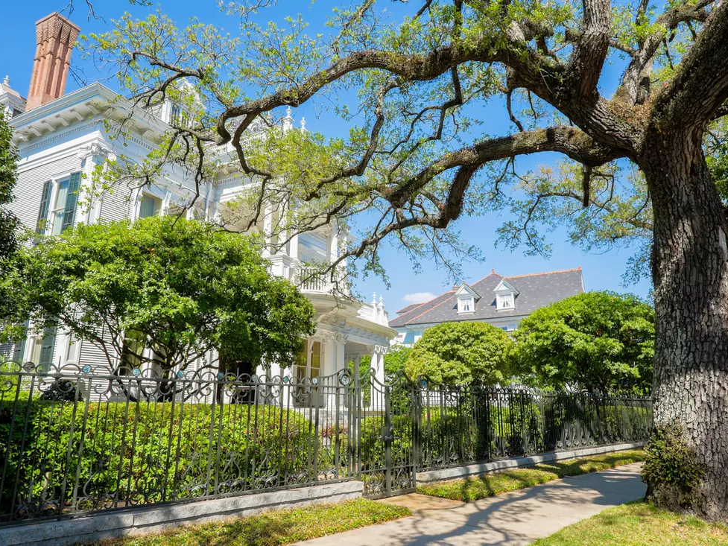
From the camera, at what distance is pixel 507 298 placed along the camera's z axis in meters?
44.9

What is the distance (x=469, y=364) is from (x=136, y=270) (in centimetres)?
1940

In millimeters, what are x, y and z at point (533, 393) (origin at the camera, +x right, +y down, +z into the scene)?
(4193, 2980, 12375)

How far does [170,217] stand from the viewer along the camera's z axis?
11783 mm

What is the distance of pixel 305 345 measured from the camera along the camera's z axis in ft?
68.3

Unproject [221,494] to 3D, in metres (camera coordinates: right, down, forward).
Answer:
(-1.76, 2.73, 6.21)

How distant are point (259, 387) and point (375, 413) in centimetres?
255

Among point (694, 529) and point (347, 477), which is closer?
point (694, 529)

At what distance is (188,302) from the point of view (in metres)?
10.4

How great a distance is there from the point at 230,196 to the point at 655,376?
16.6 m

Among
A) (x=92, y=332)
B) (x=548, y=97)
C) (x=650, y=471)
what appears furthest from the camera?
(x=92, y=332)

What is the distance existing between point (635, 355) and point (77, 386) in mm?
17034

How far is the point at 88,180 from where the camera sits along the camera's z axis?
15.7m

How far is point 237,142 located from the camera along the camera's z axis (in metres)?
8.99

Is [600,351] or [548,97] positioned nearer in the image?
[548,97]

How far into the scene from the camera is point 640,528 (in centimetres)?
587

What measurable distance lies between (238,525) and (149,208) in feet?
48.7

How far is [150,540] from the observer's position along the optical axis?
5070mm

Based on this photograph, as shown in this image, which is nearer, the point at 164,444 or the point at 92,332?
the point at 164,444

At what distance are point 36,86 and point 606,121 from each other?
2114 cm

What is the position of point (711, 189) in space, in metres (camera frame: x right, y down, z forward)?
(4.91, -1.18, 7.08)

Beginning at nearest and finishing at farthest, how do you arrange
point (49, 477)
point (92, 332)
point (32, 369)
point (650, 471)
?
1. point (32, 369)
2. point (49, 477)
3. point (650, 471)
4. point (92, 332)

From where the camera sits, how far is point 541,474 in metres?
10.3
